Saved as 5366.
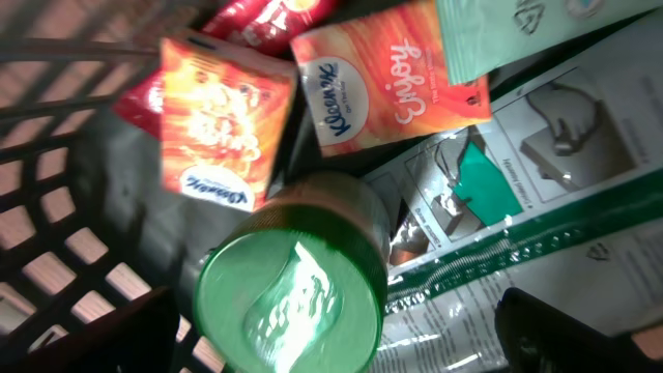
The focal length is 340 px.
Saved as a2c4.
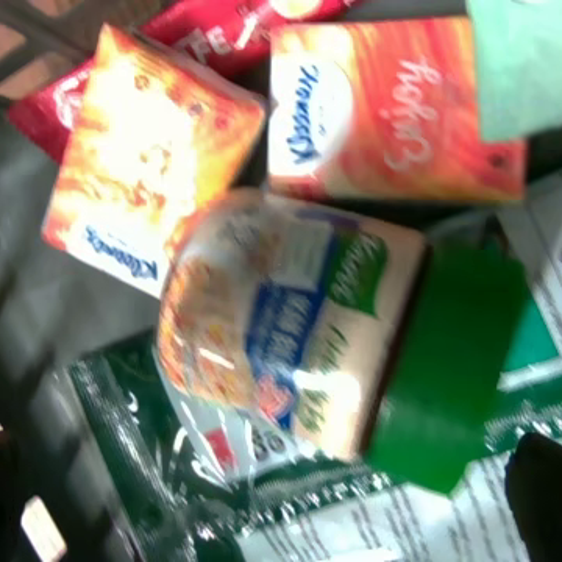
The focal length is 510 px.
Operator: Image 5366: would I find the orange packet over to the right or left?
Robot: left
